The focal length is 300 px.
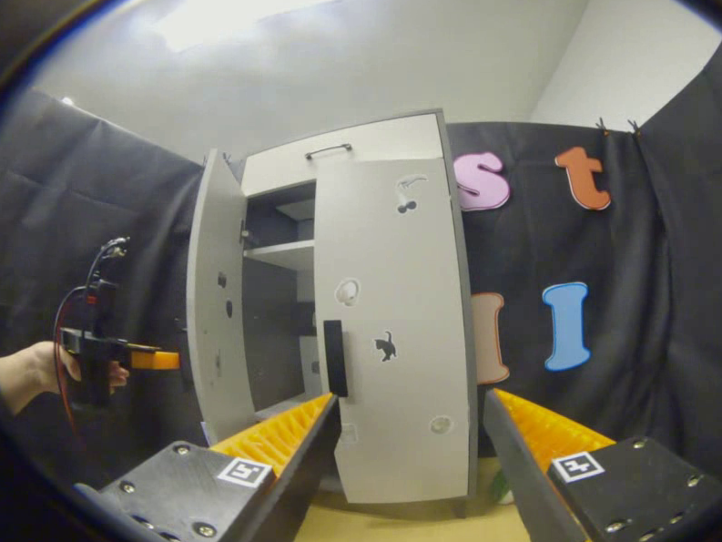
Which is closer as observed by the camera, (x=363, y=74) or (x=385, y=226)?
(x=385, y=226)

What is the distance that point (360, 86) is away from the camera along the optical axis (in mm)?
1955

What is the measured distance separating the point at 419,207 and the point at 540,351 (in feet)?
2.137

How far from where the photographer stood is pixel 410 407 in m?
0.461

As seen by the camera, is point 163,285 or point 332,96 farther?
point 332,96

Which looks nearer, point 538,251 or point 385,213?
point 385,213

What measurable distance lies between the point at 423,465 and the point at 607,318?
30.73 inches

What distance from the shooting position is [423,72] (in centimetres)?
180.3

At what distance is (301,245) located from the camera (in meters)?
0.633

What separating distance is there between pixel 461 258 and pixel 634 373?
2.879ft

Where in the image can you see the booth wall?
[698,305]

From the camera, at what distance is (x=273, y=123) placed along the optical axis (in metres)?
2.297

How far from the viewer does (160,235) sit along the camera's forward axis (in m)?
0.932

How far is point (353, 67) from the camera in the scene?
1739mm

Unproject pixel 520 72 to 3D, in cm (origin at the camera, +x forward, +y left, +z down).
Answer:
(165.3, -125.0, -196.5)

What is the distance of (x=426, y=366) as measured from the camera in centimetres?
46.9

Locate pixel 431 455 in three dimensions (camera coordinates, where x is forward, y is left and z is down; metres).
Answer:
(0.430, -0.115, 0.393)

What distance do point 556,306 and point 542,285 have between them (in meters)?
0.092
